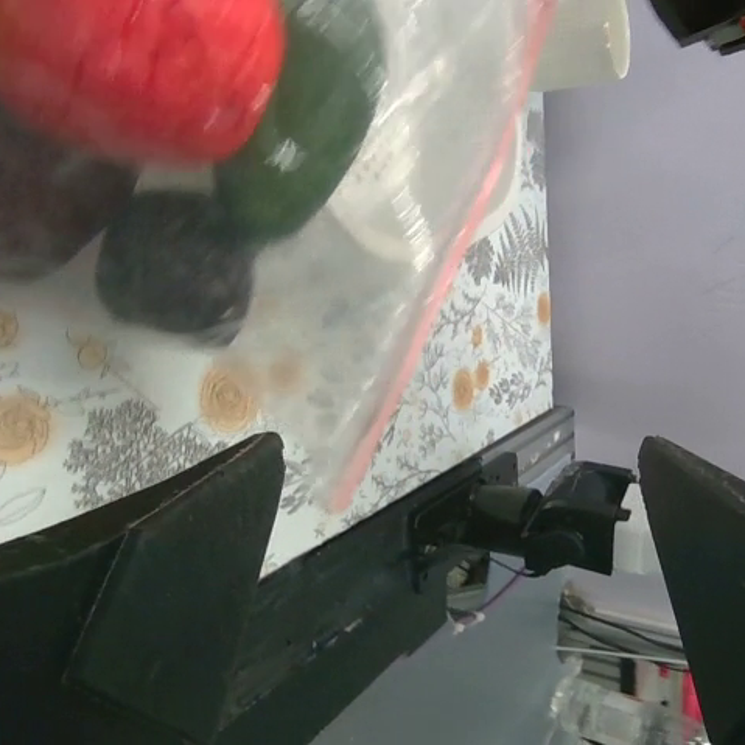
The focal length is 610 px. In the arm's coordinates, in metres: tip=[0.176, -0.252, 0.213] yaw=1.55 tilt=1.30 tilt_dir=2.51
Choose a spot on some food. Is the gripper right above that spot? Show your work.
Food: pixel (136, 61)
Where the gripper would land: (19, 429)
Error right in the picture ≈ -0.043 m, ignoring height (the point only appears right of the landing spot because of the viewpoint)
Error up in the picture ≈ 0.091 m
Picture right, in the arm's axes = (cos(yaw), sin(yaw)) = (cos(1.55), sin(1.55)) = (0.021, 1.000)
Picture up, in the arm's axes = (-sin(yaw), cos(yaw)) = (-1.000, 0.021)
Move = error right * picture right + error up * picture up = -0.043 * (0.021, 1.000) + 0.091 * (-1.000, 0.021) = (-0.092, -0.041) m
Goal = tip + move = (0.176, -0.252) + (-0.092, -0.041) = (0.084, -0.293) m
Distance to move = sqrt((-0.092)^2 + (-0.041)^2) = 0.101 m
Lined up (within 0.02 m)? 0.101 >= 0.02, so no
